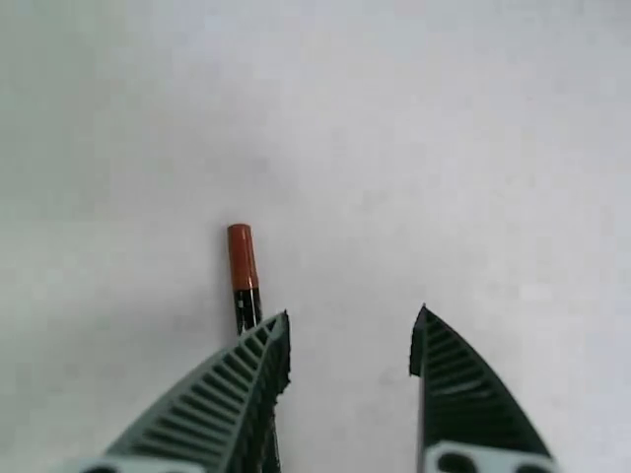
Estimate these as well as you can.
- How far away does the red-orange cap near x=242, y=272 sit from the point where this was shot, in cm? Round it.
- 19 centimetres
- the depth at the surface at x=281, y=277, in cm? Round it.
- 20 centimetres
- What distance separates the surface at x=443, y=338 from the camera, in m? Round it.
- 0.11 metres
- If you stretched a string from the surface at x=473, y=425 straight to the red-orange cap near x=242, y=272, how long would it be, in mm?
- 119 millimetres
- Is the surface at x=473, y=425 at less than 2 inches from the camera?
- no
